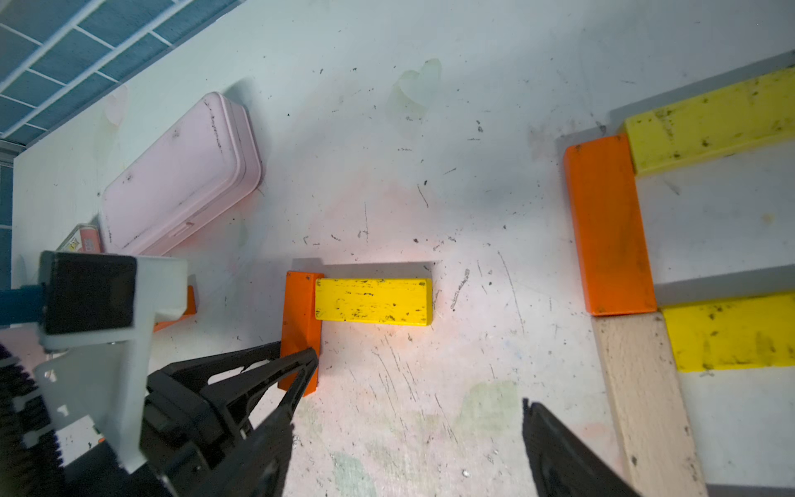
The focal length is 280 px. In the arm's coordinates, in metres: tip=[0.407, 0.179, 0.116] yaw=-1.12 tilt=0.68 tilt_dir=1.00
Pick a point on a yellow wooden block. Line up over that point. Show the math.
Yellow wooden block: pixel (727, 335)
Going straight down, the gripper lands at: (461, 353)
Offset right in the image ≈ 0.127 m
Offset up in the image ≈ 0.021 m
Image right, in the arm's axes = (cos(yaw), sin(yaw)) = (cos(-1.12), sin(-1.12)) = (0.436, -0.900)
Image up, in the arm's axes = (-sin(yaw), cos(yaw)) = (0.900, 0.436)
Move = offset right · image right + offset up · image up = 0.127 · (0.436, -0.900) + 0.021 · (0.900, 0.436) = (0.074, -0.105) m
Goal = tip + move = (0.407, 0.179) + (0.074, -0.105) = (0.481, 0.074) m
Distance to move = √(0.074² + (-0.105)²) = 0.128 m
Lined up to begin with (within 0.02 m)? 0.128 ≥ 0.02, so no
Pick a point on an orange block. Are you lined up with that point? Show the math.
Orange block: pixel (597, 162)
Going straight down, the gripper lands at: (461, 353)
Offset right in the image ≈ 0.080 m
Offset up in the image ≈ 0.105 m
Image right, in the arm's axes = (cos(yaw), sin(yaw)) = (cos(-1.12), sin(-1.12)) = (0.436, -0.900)
Image up, in the arm's axes = (-sin(yaw), cos(yaw)) = (0.900, 0.436)
Move = offset right · image right + offset up · image up = 0.080 · (0.436, -0.900) + 0.105 · (0.900, 0.436) = (0.129, -0.026) m
Goal = tip + move = (0.407, 0.179) + (0.129, -0.026) = (0.536, 0.153) m
Distance to move = √(0.129² + (-0.026)²) = 0.132 m
Lined up (within 0.02 m)? 0.132 ≥ 0.02, so no
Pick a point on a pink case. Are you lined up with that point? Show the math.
Pink case: pixel (200, 168)
Going straight down, the gripper lands at: (461, 353)
Offset right in the image ≈ -0.223 m
Offset up in the image ≈ 0.139 m
Image right, in the arm's axes = (cos(yaw), sin(yaw)) = (cos(-1.12), sin(-1.12)) = (0.436, -0.900)
Image up, in the arm's axes = (-sin(yaw), cos(yaw)) = (0.900, 0.436)
Move = offset right · image right + offset up · image up = -0.223 · (0.436, -0.900) + 0.139 · (0.900, 0.436) = (0.028, 0.261) m
Goal = tip + move = (0.407, 0.179) + (0.028, 0.261) = (0.435, 0.440) m
Distance to move = √(0.028² + 0.261²) = 0.262 m
Lined up (within 0.02 m)? 0.262 ≥ 0.02, so no
